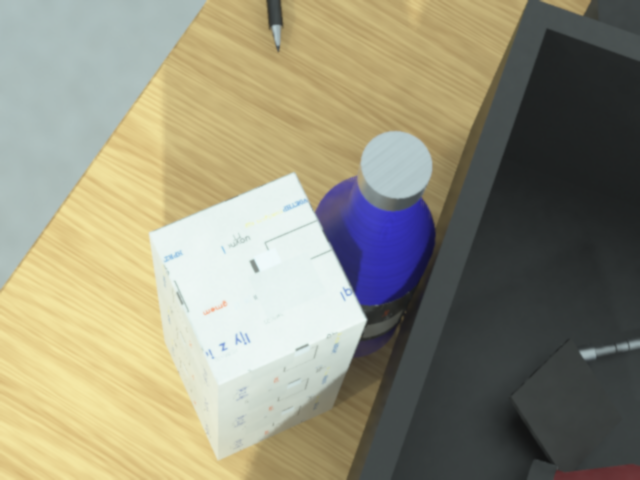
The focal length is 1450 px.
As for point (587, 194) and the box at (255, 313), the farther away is point (587, 194).
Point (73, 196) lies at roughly 33.0 inches from the camera.
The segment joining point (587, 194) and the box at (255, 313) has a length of 12.2 inches.
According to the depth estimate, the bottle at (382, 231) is 25.4 inches from the camera.
